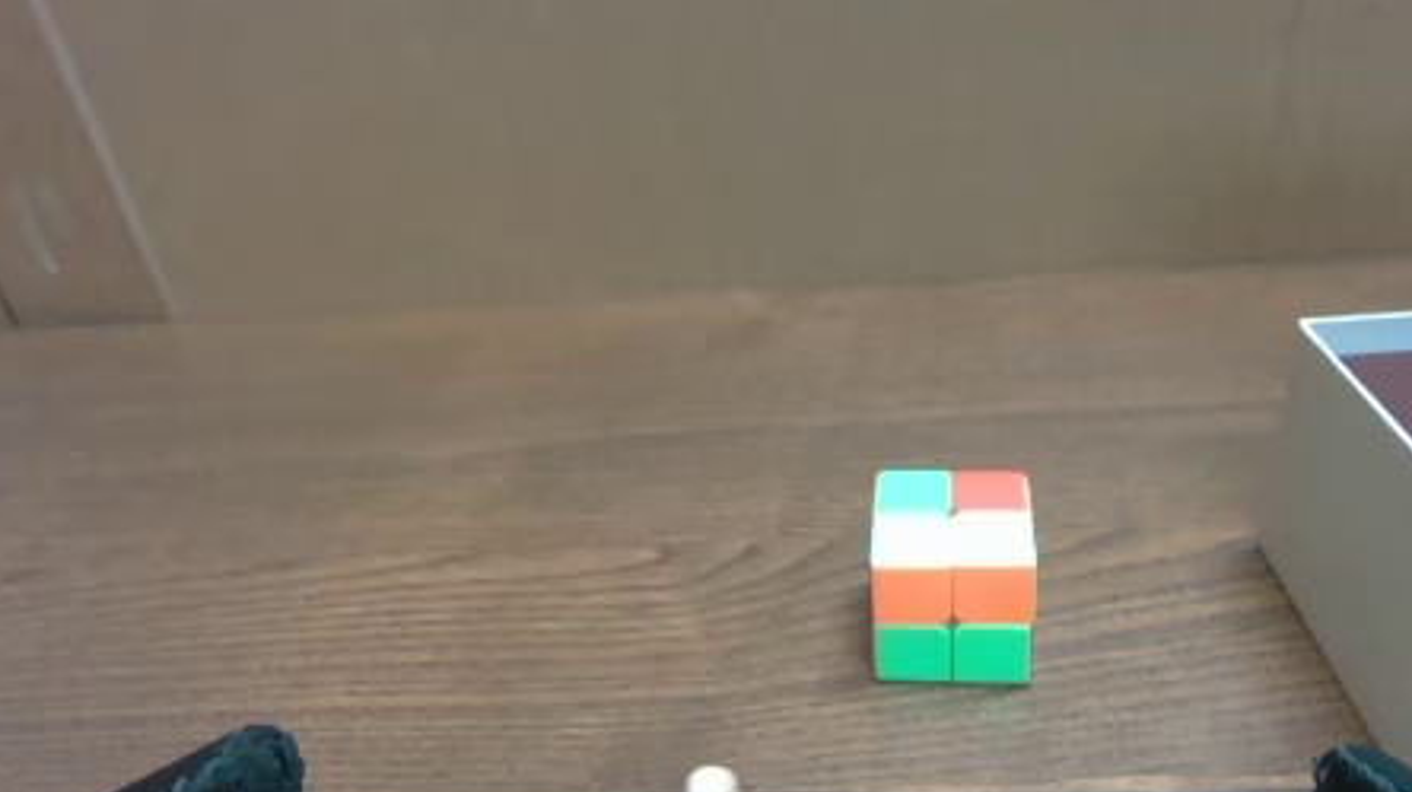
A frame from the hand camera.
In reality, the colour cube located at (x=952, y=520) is 0.05 metres wide.
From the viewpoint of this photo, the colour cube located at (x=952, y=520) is 0.32 metres away.
